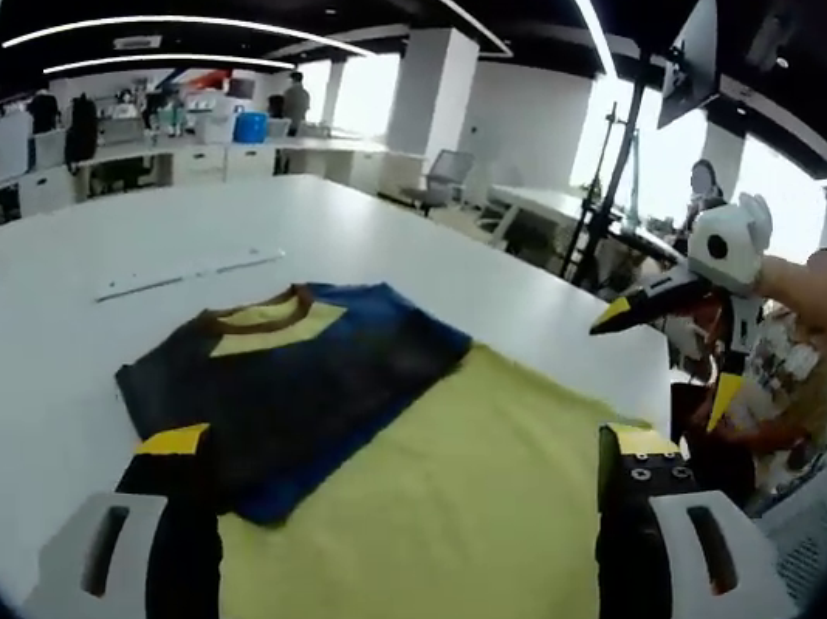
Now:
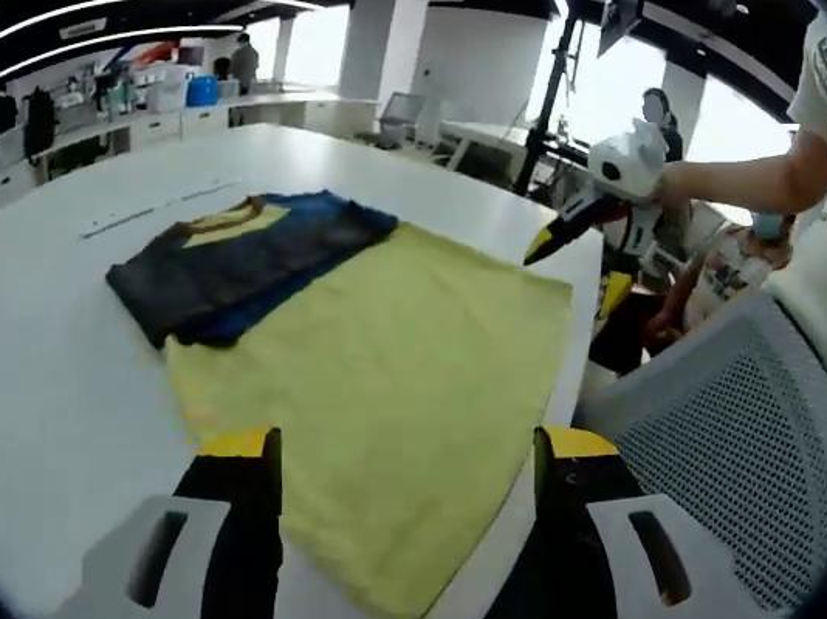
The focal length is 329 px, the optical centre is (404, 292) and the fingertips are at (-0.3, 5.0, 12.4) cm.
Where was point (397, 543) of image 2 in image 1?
out of view
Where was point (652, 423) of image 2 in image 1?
out of view
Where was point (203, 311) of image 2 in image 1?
[240, 476]
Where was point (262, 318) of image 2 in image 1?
[316, 486]
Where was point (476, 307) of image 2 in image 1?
[561, 466]
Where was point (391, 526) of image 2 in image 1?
out of view
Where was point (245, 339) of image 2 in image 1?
[296, 517]
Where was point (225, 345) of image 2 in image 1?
[271, 524]
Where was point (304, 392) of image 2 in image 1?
[376, 605]
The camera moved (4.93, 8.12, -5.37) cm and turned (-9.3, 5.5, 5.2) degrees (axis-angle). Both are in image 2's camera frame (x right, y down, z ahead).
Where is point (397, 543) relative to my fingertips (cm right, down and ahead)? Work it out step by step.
Match in image 1: out of view, so can't triangulate
Estimated depth ≈ 12.9 cm
Right of the camera ≈ -0.3 cm
Down from the camera ≈ 12.6 cm
Offset = (right, down, depth) − fingertips = (-0.3, 12.6, 12.9) − (-0.3, 5.0, 12.4) = (0.0, 7.6, 0.5) cm
If I closed now, would that point be between the fingertips? no
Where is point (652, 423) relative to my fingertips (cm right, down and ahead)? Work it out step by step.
Match in image 1: out of view, so can't triangulate
Estimated depth ≈ 15.4 cm
Right of the camera ≈ 16.0 cm
Down from the camera ≈ 8.5 cm
Offset = (right, down, depth) − fingertips = (16.0, 8.5, 15.4) − (-0.3, 5.0, 12.4) = (16.3, 3.5, 3.0) cm
If I closed now, would that point be between the fingertips? no
